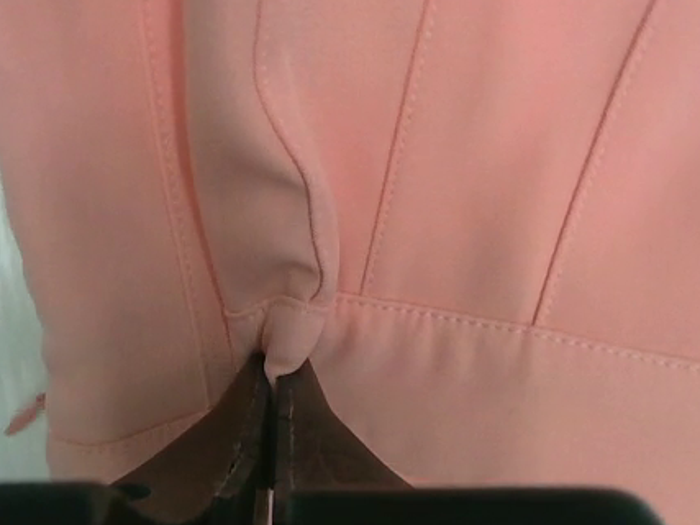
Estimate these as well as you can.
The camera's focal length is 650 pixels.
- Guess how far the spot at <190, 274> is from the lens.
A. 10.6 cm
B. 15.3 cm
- B
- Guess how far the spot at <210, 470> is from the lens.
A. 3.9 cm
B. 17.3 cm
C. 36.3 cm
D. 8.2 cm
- D
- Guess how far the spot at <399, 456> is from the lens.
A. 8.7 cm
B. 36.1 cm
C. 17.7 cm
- C
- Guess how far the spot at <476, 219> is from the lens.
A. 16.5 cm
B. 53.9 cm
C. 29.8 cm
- A
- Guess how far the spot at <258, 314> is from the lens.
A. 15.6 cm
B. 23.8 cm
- A
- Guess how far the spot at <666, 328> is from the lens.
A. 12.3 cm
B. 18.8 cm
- B
